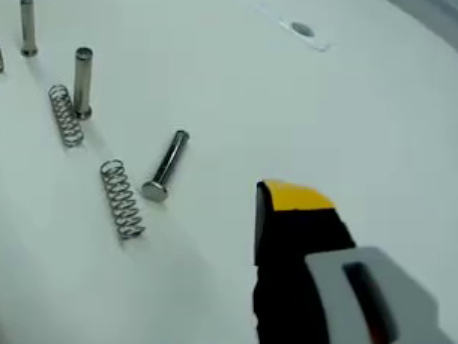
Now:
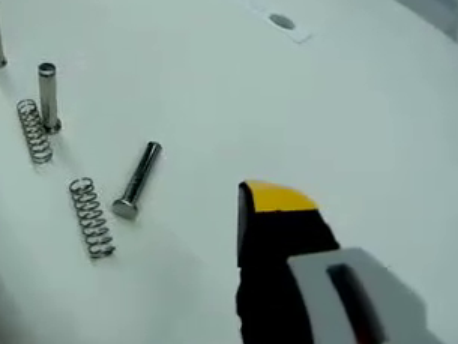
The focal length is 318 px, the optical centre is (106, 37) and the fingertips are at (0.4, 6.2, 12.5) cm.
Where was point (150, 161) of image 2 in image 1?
[179, 148]
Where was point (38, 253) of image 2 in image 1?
[66, 233]
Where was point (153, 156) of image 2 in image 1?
[181, 144]
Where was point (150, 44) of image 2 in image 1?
[176, 42]
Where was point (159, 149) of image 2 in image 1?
[187, 138]
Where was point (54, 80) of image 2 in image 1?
[90, 65]
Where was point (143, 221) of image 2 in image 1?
[170, 205]
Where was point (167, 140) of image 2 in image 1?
[192, 130]
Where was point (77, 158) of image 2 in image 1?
[106, 143]
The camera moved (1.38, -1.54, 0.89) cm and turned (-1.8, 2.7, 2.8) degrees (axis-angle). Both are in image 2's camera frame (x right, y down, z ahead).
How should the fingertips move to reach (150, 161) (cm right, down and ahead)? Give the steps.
In image 1: (179, 148)
Lens distortion: small
With the camera's turn undone = (179, 148) rotated by (1.8, -2.7, -2.8) degrees = (168, 133)
Parallax in y = 133 − 161 = -28 px
Pixels from centre = 133 − 37 = 96 px
Depth = (focal length × move down − pixels from centre × move ahead) ÷ parallax = (318 × (-1.54) − 96 × 0.89) ÷ (-28) = (-489.72 − 85.44) ÷ (-28) = -575.16 ÷ (-28) = 20.5 cm
Right of the camera ≈ 3.0 cm
Down from the camera ≈ 8.5 cm
Offset = (right, down, depth) − fingertips = (3.0, 8.5, 20.5) − (0.4, 6.2, 12.5) = (2.6, 2.3, 8.0) cm
Would closing now pinch that exact spot? no
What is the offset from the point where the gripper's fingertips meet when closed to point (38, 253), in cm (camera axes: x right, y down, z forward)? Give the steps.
In image 1: (66, 233)
Lens distortion: too large to triangulate
Depth ≈ 14.9 cm
Right of the camera ≈ -3.9 cm
Down from the camera ≈ 12.4 cm
Offset = (right, down, depth) − fingertips = (-3.9, 12.4, 14.9) − (0.4, 6.2, 12.5) = (-4.3, 6.2, 2.4) cm
Would closing now pinch that exact spot? no
